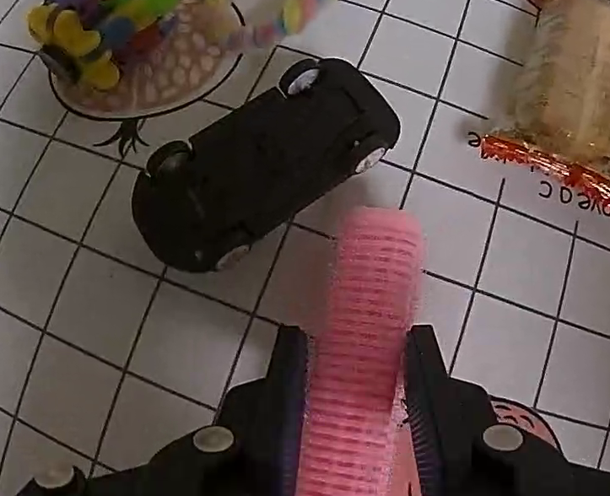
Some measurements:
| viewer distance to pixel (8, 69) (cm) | 16.8 |
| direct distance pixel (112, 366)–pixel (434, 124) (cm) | 12.7 |
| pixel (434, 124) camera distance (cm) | 16.4 |
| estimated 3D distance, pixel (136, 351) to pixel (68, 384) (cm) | 2.4 |
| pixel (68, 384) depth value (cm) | 14.0 |
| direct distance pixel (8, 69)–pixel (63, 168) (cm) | 5.5 |
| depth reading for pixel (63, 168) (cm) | 15.7 |
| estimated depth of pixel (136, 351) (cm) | 14.3 |
